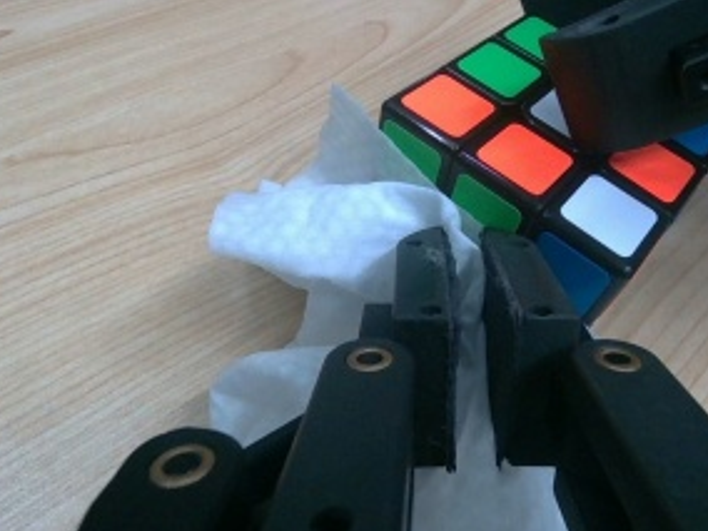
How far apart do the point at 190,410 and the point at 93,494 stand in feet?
0.08

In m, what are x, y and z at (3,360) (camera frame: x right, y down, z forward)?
(-0.077, 0.021, 0.129)

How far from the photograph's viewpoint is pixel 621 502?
5.2cm

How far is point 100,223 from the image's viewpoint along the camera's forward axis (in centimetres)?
15.1

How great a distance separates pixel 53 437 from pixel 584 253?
0.11 meters

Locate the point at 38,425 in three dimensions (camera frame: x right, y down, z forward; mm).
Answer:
(-66, 33, 121)

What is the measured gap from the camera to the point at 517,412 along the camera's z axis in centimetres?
7.4

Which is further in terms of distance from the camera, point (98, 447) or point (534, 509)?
point (98, 447)

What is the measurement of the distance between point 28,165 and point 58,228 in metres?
0.03

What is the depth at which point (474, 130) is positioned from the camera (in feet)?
0.34

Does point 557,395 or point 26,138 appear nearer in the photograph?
point 557,395

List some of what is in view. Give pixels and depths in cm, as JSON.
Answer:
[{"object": "crumpled white paper tissue", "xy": [320, 223], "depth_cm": 9.7}]

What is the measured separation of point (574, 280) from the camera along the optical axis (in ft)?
0.31

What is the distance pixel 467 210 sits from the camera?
9.9 cm

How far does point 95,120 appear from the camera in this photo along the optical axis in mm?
173

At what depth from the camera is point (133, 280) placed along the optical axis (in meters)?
0.14

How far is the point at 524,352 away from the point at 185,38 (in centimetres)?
17.9

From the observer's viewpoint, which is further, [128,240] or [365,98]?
[365,98]
